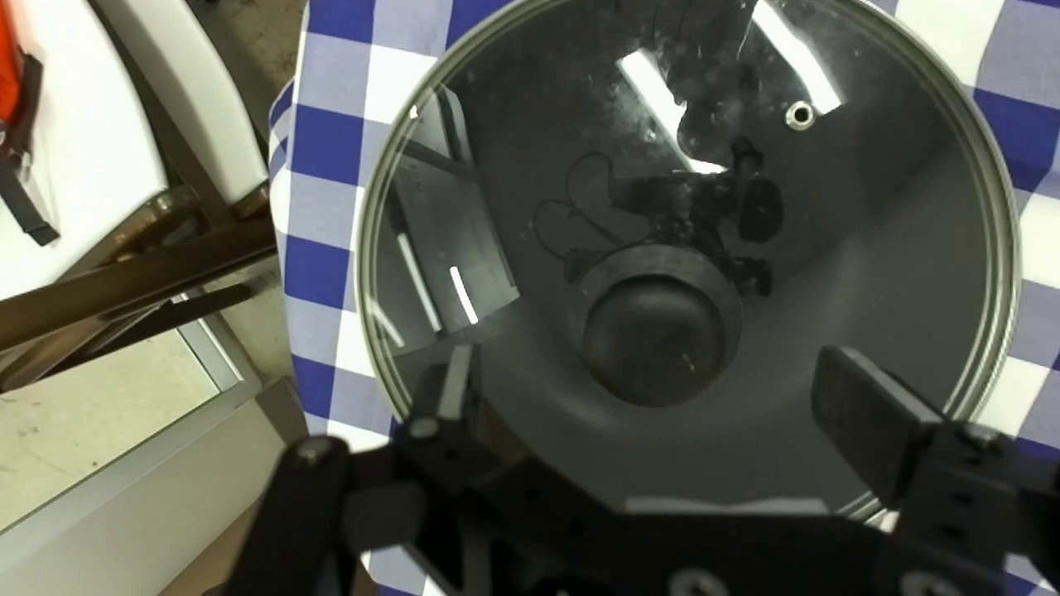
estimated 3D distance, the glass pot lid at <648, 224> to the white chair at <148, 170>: 54.0 cm
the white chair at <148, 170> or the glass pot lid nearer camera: the glass pot lid
